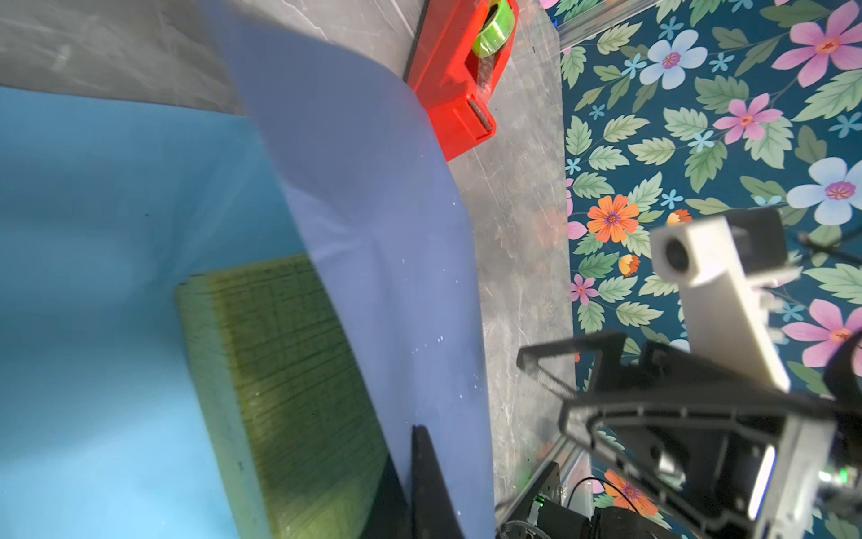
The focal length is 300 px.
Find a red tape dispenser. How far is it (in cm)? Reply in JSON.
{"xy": [465, 41], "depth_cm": 23.0}
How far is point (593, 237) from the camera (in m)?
0.632
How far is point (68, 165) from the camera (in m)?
0.115
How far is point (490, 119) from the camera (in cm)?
23.1
